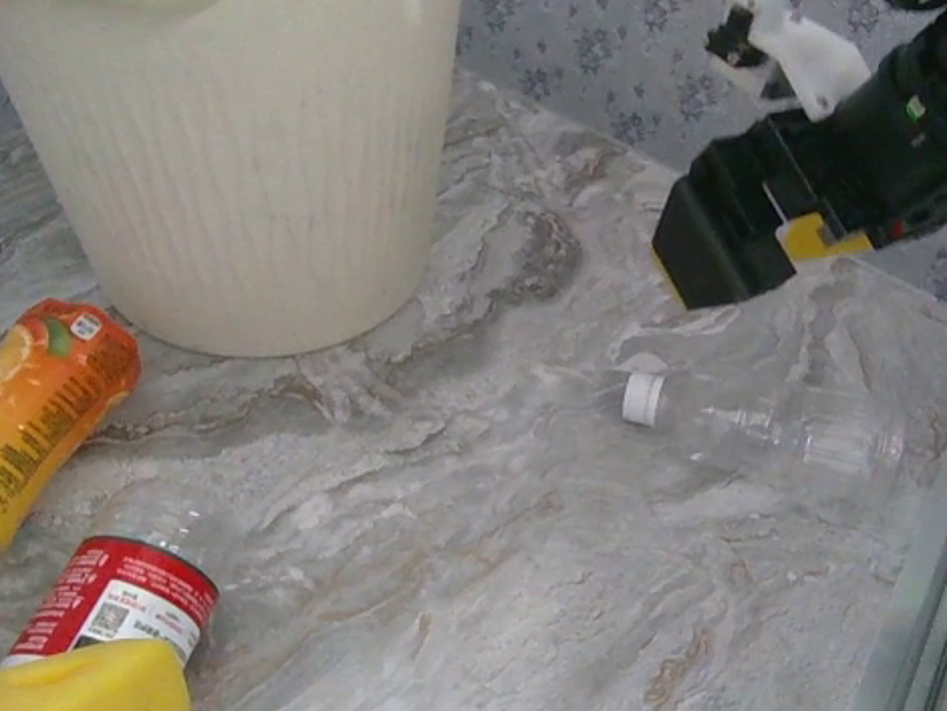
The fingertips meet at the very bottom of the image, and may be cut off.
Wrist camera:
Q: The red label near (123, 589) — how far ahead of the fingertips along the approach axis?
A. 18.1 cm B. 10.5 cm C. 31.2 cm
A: A. 18.1 cm
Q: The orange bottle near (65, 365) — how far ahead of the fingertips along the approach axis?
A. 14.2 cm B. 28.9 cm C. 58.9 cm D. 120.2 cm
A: B. 28.9 cm
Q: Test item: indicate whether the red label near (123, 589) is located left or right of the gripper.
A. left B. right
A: A. left
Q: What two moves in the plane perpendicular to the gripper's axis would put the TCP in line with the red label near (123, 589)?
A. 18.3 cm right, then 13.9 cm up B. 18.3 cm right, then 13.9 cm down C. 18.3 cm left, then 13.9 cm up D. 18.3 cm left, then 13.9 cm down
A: D. 18.3 cm left, then 13.9 cm down
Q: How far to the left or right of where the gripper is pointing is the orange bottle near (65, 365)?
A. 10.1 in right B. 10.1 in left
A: B. 10.1 in left
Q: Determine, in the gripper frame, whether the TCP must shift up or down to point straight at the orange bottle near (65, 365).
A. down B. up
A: A. down
